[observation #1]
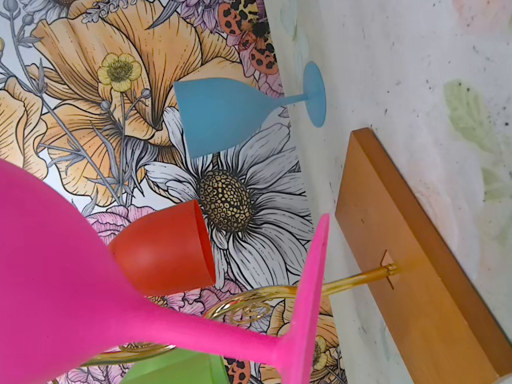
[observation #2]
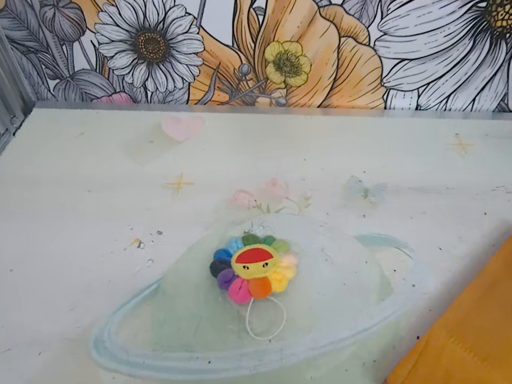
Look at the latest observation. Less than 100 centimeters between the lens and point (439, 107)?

yes

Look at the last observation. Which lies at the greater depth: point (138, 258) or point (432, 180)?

point (432, 180)

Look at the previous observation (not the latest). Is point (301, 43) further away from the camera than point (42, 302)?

yes

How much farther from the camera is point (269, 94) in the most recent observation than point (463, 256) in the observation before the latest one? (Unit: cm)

26.7 centimeters

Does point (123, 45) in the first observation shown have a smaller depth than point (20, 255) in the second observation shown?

no

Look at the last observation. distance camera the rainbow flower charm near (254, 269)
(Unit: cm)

approx. 30.4 centimeters

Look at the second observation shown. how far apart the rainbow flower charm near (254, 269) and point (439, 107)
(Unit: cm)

approx. 37.2 centimeters

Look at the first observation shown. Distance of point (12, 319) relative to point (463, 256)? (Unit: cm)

approx. 25.6 centimeters

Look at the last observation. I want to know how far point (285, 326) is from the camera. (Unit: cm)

approx. 29.1 centimeters

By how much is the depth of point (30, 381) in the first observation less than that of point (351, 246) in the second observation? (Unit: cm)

23.6 centimeters

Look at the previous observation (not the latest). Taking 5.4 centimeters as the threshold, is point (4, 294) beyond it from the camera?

yes

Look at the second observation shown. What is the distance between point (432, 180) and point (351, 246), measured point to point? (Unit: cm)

approx. 13.3 centimeters

